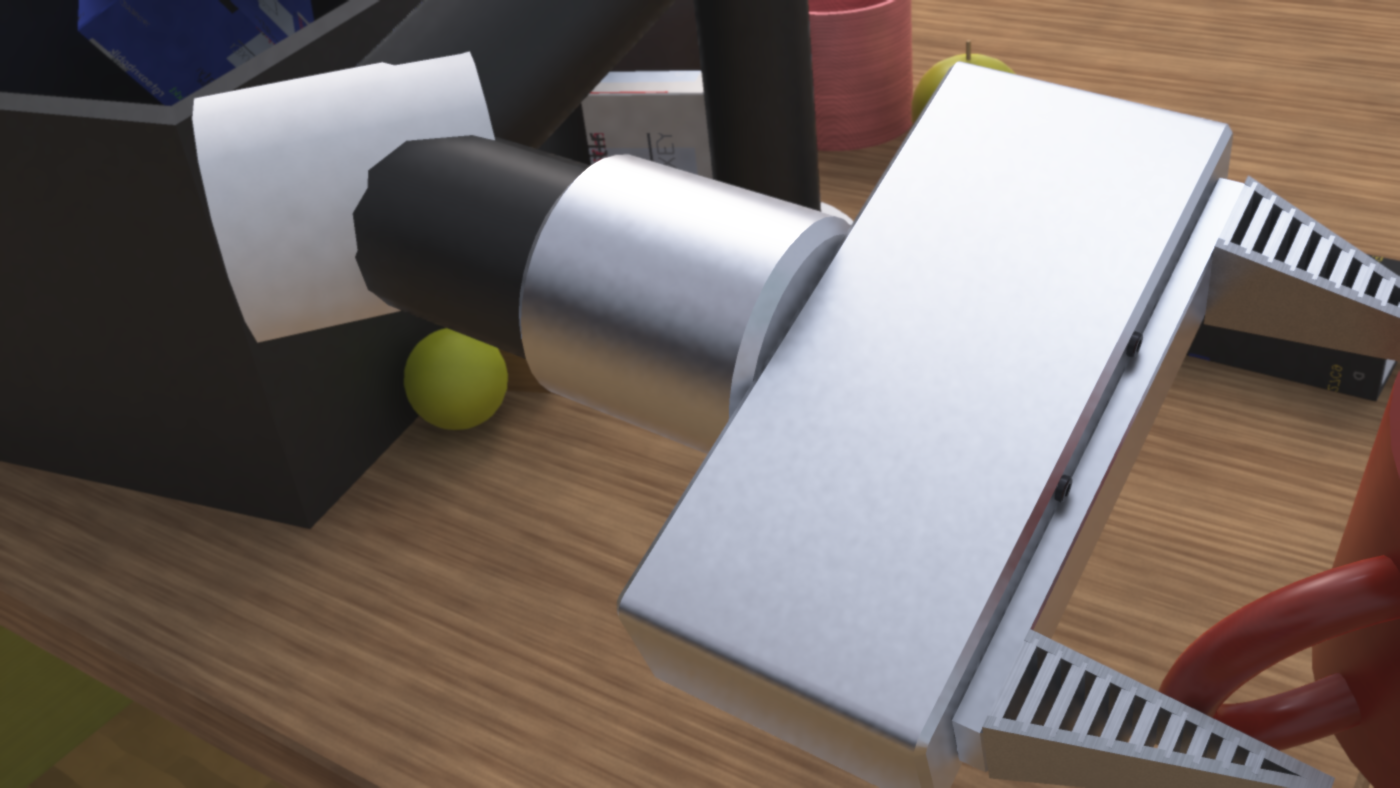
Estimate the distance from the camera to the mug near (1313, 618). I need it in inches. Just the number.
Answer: 8.5
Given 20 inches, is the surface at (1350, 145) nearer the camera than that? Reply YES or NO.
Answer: NO
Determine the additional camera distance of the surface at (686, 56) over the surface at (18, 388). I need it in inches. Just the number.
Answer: 9.1
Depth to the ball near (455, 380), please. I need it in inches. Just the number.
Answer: 22.4
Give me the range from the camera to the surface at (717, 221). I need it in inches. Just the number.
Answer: 11.2
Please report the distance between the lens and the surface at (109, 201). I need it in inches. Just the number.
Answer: 19.3
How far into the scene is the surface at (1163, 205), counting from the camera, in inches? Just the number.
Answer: 10.9
